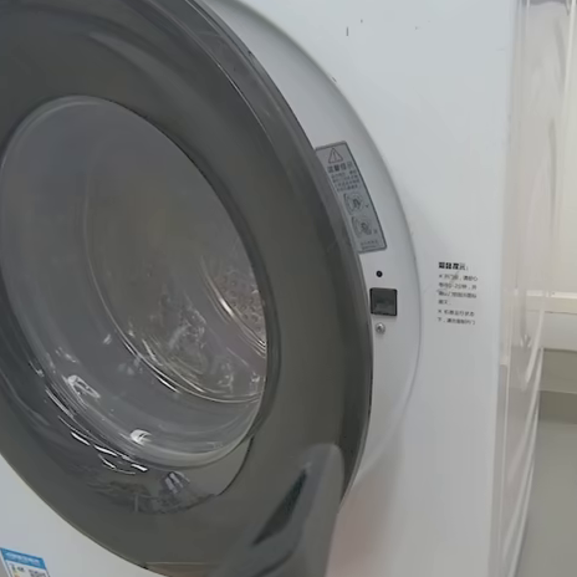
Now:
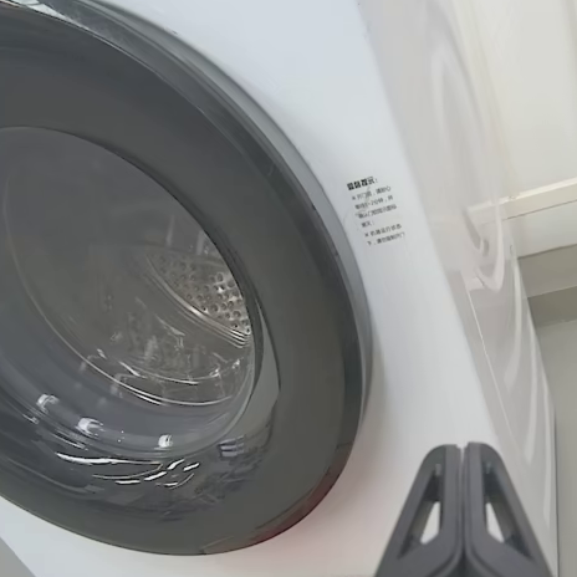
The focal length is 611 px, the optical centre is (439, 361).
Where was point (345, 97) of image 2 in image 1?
[466, 190]
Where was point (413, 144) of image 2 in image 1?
[508, 248]
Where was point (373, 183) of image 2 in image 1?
[463, 269]
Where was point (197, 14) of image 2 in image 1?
[362, 74]
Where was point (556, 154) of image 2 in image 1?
out of view
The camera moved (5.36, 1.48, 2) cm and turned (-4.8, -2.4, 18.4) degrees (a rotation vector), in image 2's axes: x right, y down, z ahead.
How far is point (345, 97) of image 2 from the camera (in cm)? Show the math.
Match in image 1: (466, 190)
Lens distortion: small
Without the rotation = (466, 190) rotated by (4.8, 2.4, -18.4) degrees = (427, 130)
Parallax in x = 427 - 345 = 82 px
Pixels from centre = 427 - 439 = -12 px
Depth = (focal length * move right - pixels from centre * move ahead) / parallax = (611 * 5.36 - (-12) * 2) / 82 = (3274.96 - (-24)) / 82 = 3298.96 / 82 = 40.2 cm
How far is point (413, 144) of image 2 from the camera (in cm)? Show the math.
Match in image 1: (508, 248)
Lens distortion: small
Without the rotation = (508, 248) rotated by (4.8, 2.4, -18.4) degrees = (487, 174)
Parallax in x = 487 - 413 = 74 px
Pixels from centre = 487 - 439 = 48 px
Depth = (focal length * move right - pixels from centre * move ahead) / parallax = (611 * 5.36 - 48 * 2) / 74 = (3274.96 - 96) / 74 = 3178.96 / 74 = 43.0 cm
